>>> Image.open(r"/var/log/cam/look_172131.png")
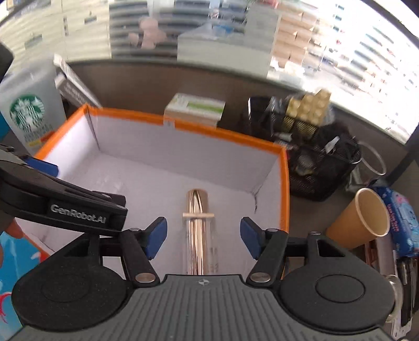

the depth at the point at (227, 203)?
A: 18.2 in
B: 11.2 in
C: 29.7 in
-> B
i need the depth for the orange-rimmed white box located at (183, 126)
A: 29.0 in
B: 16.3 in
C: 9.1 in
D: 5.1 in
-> C
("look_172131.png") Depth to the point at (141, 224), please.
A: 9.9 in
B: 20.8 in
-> A
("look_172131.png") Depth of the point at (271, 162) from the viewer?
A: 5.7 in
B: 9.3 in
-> B
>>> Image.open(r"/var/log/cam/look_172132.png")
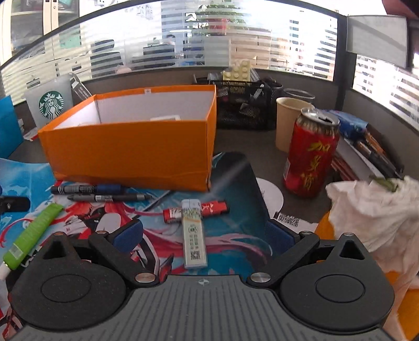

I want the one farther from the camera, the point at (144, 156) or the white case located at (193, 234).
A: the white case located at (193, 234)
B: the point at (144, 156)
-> B
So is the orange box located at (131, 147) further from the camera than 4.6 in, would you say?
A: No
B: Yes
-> B
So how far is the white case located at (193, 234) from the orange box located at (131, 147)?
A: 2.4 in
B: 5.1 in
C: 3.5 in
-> B
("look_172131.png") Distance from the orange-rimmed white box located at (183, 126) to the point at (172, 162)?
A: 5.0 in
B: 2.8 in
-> B
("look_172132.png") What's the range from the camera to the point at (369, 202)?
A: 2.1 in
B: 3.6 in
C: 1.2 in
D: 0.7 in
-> B
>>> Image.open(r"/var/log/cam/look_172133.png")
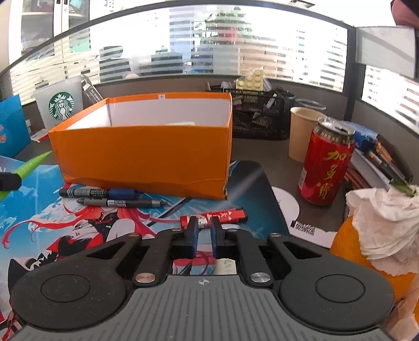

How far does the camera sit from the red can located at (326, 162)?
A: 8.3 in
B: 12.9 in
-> A
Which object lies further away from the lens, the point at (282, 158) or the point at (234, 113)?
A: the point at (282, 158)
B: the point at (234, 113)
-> B
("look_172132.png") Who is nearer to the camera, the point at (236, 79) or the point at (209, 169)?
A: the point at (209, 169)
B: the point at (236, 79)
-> A
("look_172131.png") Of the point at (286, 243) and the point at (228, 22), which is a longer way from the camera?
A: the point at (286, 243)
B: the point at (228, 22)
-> B
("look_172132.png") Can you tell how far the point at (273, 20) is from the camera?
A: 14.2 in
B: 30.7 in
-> A
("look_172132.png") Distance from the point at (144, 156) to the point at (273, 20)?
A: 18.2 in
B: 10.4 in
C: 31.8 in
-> A
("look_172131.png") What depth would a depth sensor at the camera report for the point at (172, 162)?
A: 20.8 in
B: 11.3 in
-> B
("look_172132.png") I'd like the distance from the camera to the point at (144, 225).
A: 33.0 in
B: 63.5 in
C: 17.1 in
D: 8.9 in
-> D
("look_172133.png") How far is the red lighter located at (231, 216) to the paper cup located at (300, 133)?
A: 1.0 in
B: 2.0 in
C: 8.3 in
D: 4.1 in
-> C
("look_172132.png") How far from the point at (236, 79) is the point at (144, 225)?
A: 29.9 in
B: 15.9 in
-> B
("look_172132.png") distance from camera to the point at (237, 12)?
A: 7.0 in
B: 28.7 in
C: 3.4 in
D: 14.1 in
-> D
